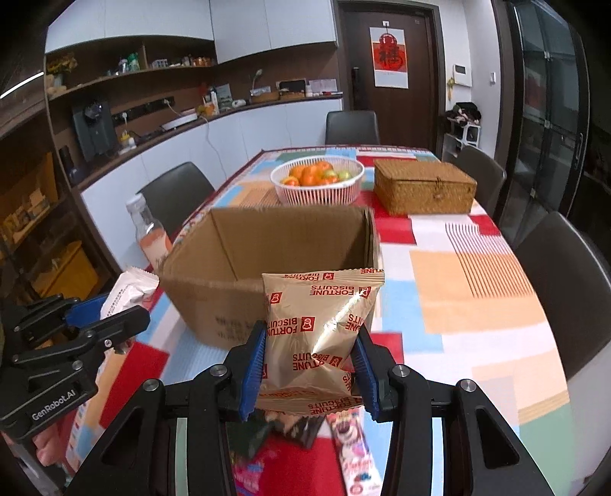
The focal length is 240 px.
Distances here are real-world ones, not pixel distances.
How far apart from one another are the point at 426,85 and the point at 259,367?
2.61 meters

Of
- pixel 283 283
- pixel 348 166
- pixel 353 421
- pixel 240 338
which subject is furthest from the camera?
pixel 348 166

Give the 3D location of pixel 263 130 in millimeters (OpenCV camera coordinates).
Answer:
(-399, -1151, 1791)

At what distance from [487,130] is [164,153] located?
92.16 inches

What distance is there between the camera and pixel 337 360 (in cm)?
9.6

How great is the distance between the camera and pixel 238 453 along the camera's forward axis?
0.591 ft

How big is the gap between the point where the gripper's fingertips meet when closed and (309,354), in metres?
0.04

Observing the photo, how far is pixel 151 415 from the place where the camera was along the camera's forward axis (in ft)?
0.16

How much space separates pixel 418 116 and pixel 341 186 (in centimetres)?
212.4

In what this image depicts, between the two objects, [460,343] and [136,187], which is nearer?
[460,343]

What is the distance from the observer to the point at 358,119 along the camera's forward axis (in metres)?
1.44

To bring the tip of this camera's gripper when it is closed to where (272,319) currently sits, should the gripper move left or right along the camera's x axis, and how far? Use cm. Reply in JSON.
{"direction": "left", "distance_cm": 1.8}

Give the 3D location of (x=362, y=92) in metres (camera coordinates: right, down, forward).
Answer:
(0.513, -1.646, 1.802)

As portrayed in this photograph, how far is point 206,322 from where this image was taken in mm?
255

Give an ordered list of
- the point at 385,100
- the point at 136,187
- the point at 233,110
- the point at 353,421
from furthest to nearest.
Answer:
the point at 385,100 > the point at 233,110 > the point at 136,187 > the point at 353,421

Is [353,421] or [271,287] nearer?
[271,287]

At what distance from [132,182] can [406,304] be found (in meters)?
1.19

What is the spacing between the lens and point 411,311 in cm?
33.1

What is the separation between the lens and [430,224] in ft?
1.61

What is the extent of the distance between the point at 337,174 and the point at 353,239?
1.228ft

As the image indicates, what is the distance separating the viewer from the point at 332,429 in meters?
0.22

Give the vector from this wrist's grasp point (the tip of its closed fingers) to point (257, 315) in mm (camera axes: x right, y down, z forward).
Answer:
(-50, 14, 87)

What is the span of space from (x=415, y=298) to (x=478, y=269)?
0.16 meters

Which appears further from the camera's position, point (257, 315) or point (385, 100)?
point (385, 100)

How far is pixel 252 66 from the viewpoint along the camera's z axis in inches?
62.40

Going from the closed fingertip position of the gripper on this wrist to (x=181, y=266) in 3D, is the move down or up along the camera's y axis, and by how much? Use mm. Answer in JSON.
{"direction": "up", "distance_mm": 32}

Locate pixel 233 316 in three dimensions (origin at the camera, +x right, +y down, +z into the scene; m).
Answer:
(-0.078, 0.055, 0.229)
